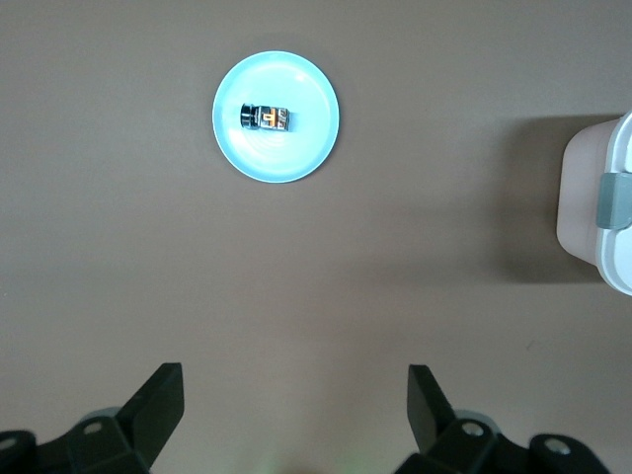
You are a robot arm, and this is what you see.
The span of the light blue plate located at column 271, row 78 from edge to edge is 7.2 inches.
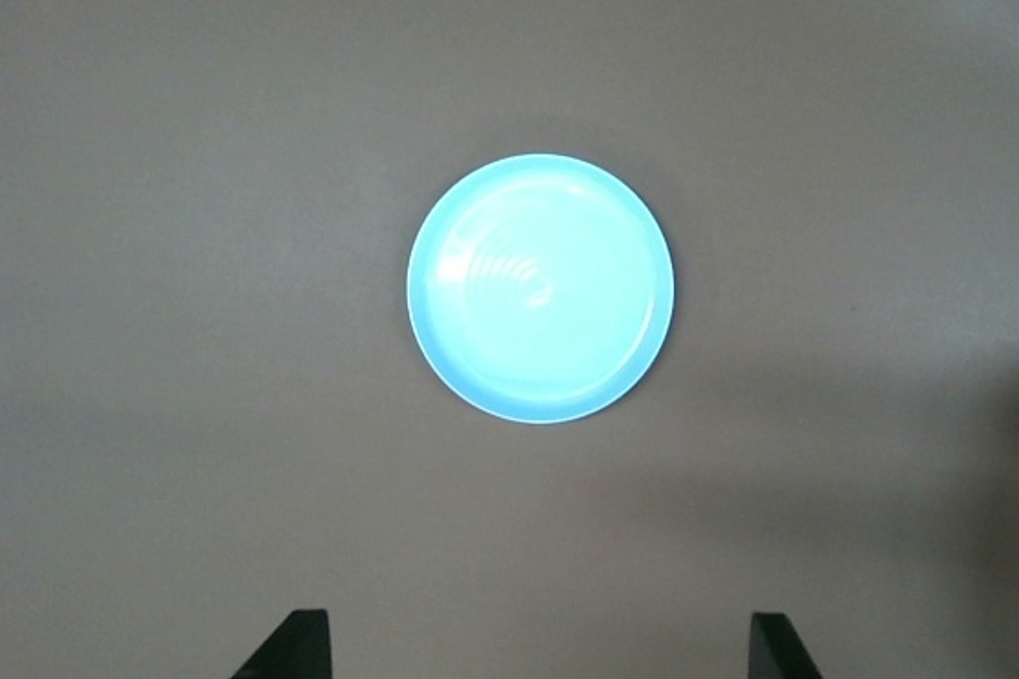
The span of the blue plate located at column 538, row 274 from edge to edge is 7.3 inches.
